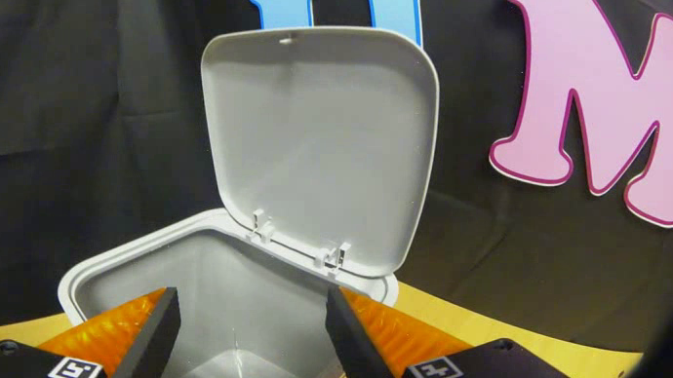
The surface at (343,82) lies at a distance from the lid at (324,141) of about 47 millimeters.
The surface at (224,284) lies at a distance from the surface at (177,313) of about 199 millimeters.
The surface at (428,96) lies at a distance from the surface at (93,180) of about 716 millimeters.
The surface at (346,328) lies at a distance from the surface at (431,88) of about 131 millimeters.
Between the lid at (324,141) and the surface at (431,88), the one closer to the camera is the surface at (431,88).
